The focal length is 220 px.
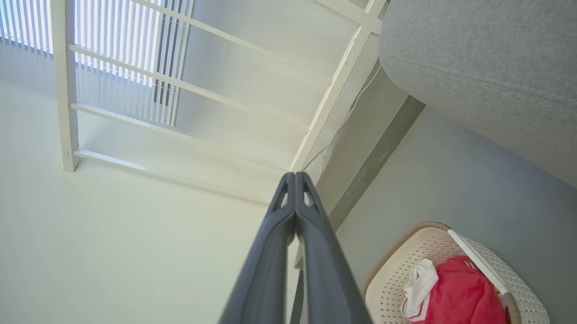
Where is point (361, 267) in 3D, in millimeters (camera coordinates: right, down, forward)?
(235, 340, 704)

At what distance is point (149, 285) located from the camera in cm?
82.1

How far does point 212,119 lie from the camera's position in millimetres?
1004

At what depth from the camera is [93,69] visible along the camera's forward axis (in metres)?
0.815

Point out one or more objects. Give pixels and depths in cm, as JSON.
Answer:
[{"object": "sofa", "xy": [478, 54], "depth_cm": 18.4}, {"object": "red garment", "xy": [459, 296], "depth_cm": 34.6}, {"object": "railing", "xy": [333, 90], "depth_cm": 73.6}, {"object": "laundry basket", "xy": [406, 256], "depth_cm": 43.0}]

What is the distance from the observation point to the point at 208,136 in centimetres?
102.9

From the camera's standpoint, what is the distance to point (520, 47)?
146 mm

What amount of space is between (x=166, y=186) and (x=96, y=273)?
38.8 centimetres

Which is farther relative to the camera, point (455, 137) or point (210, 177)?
point (210, 177)

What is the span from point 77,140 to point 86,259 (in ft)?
1.469

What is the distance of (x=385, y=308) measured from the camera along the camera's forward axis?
1.509 feet

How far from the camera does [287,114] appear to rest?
3.353 feet

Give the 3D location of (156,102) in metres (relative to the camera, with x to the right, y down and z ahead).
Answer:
(-0.552, -0.250, 0.910)

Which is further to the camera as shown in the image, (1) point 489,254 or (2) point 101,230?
(2) point 101,230

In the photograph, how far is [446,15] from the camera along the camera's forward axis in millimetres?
219

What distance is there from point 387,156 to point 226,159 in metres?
0.679

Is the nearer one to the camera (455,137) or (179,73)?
(455,137)

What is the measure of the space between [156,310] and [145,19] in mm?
1019
